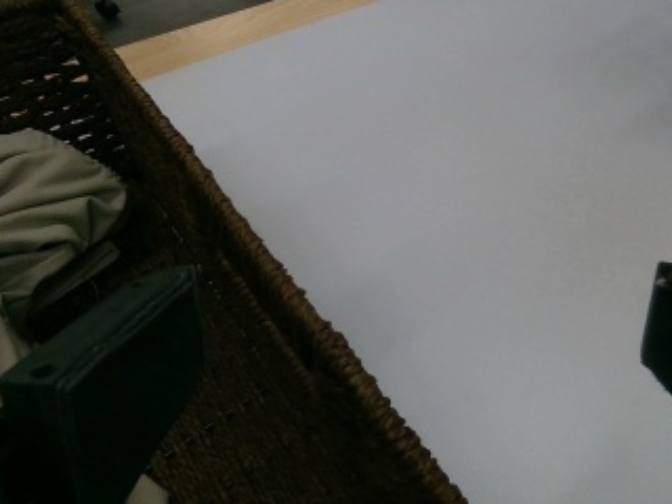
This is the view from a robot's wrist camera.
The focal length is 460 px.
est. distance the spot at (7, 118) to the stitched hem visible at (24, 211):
71 mm
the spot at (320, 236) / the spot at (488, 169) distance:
140 mm
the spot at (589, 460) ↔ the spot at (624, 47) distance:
422 mm
